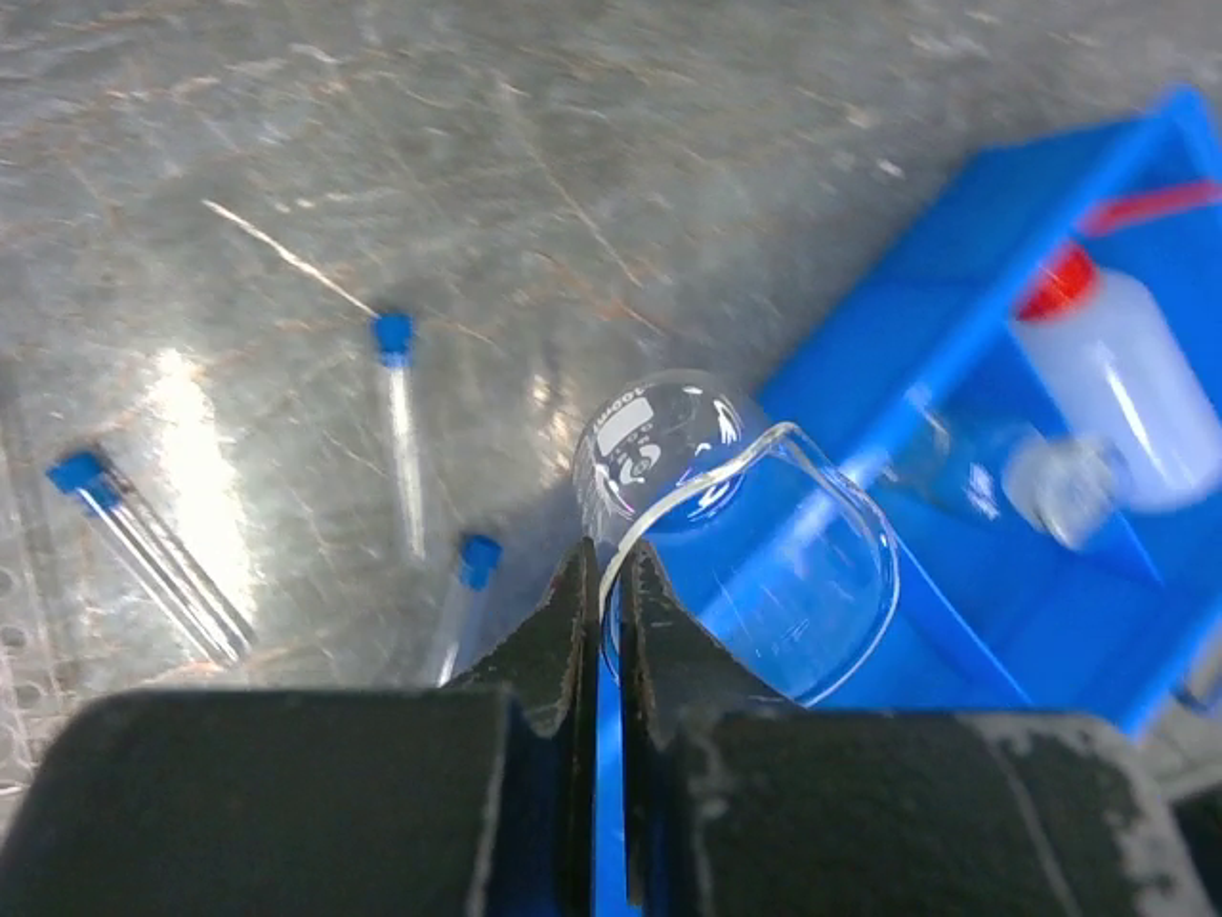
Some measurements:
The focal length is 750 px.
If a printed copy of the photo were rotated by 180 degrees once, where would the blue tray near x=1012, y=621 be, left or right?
Left.
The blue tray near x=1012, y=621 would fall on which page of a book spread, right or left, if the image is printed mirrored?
Left.
